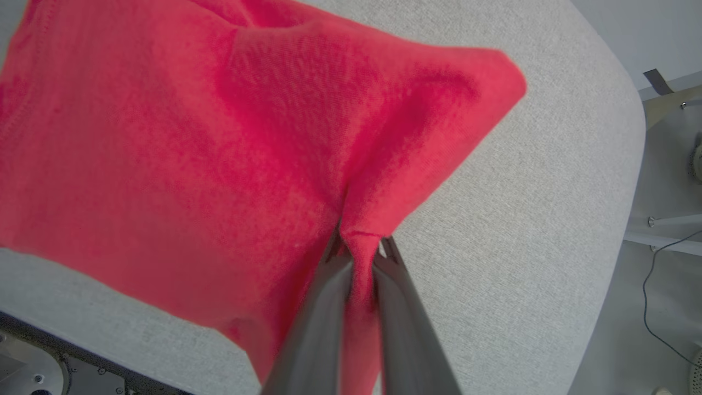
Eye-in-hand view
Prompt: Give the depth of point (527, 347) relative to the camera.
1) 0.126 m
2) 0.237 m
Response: 2

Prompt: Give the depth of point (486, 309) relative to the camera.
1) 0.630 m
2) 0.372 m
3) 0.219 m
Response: 3

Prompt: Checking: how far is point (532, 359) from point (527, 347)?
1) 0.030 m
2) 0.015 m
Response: 2

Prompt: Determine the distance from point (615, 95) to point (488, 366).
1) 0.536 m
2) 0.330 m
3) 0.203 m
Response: 2

